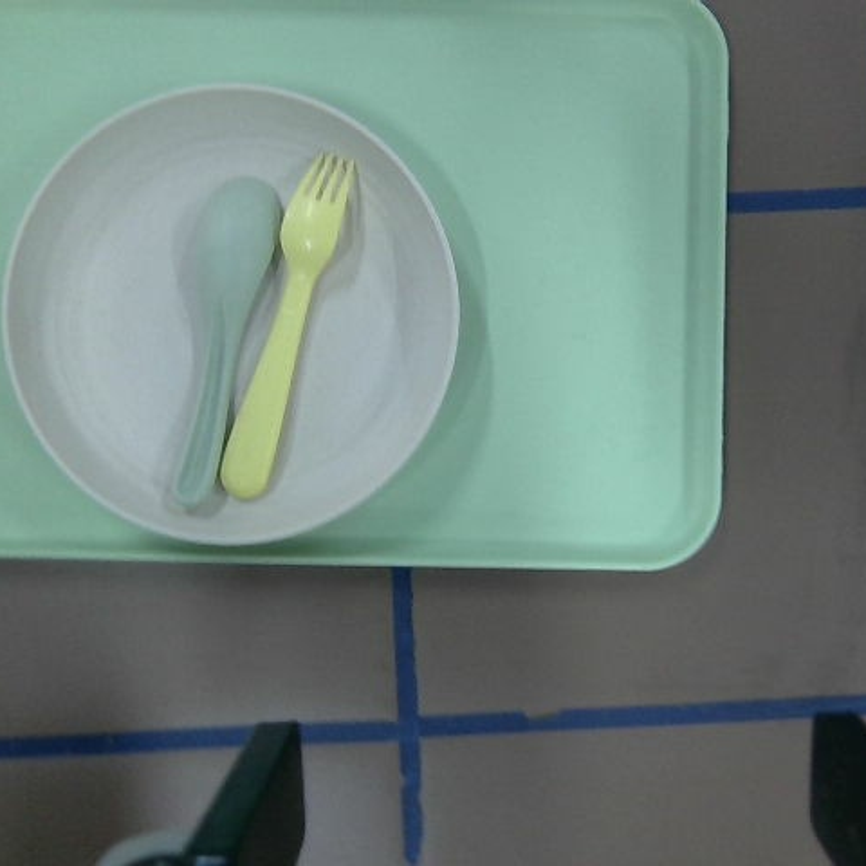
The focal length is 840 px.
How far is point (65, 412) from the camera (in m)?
0.382
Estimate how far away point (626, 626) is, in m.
0.391
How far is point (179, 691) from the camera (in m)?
0.388
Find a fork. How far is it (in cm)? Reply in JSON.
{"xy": [311, 226], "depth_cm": 37.6}
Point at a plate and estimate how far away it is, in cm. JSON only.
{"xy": [101, 350], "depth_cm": 38.5}
